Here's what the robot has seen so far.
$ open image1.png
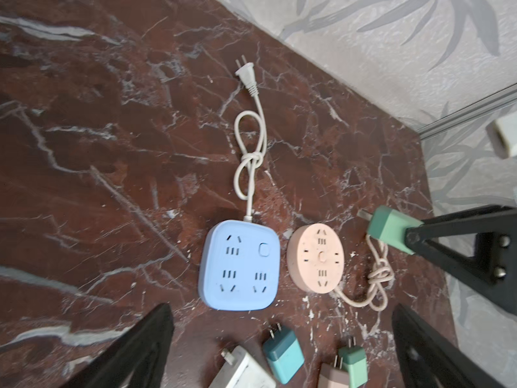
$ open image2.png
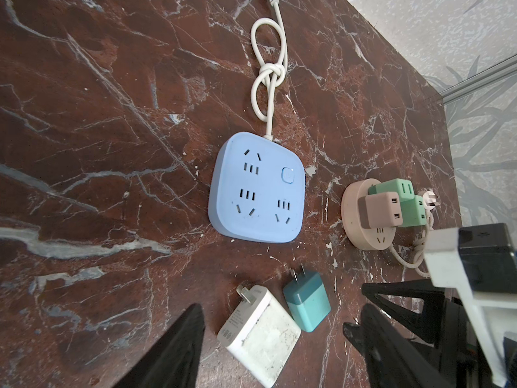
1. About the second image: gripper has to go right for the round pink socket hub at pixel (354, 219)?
yes
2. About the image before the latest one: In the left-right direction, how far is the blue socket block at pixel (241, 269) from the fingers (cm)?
Close to 5.1 cm left.
